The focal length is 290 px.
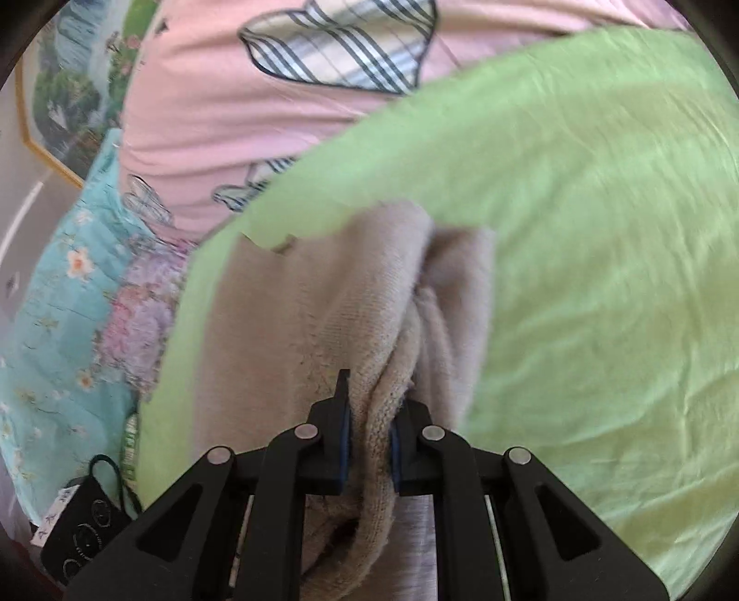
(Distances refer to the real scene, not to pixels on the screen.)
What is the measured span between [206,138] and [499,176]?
39.6 centimetres

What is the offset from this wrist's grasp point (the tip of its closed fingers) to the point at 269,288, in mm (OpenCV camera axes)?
(-71, -49, 70)

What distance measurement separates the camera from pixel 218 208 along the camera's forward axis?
475mm

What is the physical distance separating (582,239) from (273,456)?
0.517 feet

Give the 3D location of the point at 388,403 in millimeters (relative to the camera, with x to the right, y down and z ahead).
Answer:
(7, 32, 90)

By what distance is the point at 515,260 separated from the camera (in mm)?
136

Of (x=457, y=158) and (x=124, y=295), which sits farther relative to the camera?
(x=124, y=295)

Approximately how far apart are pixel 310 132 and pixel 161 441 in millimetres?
596

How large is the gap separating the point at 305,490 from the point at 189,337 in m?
0.513

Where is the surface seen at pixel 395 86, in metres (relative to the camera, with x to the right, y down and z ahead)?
(0.030, -0.227, 0.229)

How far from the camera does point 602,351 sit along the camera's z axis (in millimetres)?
89

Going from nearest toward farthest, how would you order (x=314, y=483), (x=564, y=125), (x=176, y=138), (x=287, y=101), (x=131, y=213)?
(x=314, y=483)
(x=564, y=125)
(x=287, y=101)
(x=176, y=138)
(x=131, y=213)

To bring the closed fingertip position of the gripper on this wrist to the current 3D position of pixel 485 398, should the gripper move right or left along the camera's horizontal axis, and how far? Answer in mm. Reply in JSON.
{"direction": "right", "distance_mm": 56}

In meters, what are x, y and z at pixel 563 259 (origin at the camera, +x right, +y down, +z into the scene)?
(0.098, -0.023, 0.115)

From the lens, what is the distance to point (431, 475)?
6.5cm

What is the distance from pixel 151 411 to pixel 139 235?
501 mm

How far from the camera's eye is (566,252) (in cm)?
11.5

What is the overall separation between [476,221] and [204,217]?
54.1 cm

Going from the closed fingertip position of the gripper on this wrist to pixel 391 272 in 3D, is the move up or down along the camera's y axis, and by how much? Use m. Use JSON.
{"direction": "up", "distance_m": 0.051}

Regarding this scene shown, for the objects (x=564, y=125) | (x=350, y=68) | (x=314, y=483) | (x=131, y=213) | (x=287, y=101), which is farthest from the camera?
(x=131, y=213)

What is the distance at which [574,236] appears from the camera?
113 mm

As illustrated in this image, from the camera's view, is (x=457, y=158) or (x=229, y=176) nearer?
(x=457, y=158)

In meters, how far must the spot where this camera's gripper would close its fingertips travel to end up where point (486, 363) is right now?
0.059

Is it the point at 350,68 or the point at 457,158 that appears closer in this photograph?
the point at 457,158

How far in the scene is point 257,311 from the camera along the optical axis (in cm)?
19.3

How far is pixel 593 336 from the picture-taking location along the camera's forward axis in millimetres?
94

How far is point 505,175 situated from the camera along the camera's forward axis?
15.1cm
